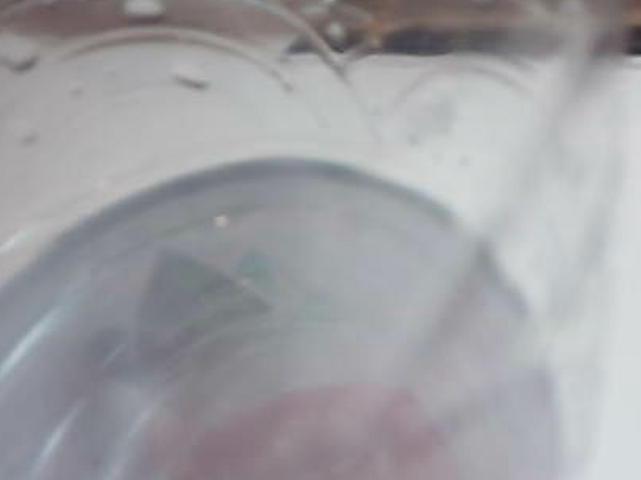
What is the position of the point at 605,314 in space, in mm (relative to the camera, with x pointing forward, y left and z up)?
(254, -104, -27)

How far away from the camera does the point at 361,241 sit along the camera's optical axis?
436 millimetres

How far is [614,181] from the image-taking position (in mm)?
323

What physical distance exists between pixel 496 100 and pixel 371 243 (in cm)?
17.7

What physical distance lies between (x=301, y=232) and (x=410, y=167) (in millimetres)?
97

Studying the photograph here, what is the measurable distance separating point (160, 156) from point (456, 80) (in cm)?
23.0

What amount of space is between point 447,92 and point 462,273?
0.191 meters

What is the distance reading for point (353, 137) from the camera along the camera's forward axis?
50.7 centimetres

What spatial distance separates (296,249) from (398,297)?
7.1 centimetres

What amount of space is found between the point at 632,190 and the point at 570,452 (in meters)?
0.150

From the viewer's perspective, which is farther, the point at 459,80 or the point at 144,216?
the point at 459,80

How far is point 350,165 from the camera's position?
1.600 ft

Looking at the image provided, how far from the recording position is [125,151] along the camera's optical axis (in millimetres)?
484

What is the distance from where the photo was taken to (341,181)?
0.477 meters

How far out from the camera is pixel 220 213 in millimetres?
453

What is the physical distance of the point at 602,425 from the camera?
0.704 ft

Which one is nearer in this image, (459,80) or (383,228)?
(383,228)

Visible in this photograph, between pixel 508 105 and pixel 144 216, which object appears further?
pixel 508 105

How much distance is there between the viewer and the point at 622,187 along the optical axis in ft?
1.042

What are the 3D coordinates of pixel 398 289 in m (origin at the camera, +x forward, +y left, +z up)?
(0.402, -0.044, -0.028)

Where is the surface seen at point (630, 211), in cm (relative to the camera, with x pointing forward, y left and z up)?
(30.2, -13.4, 1.2)
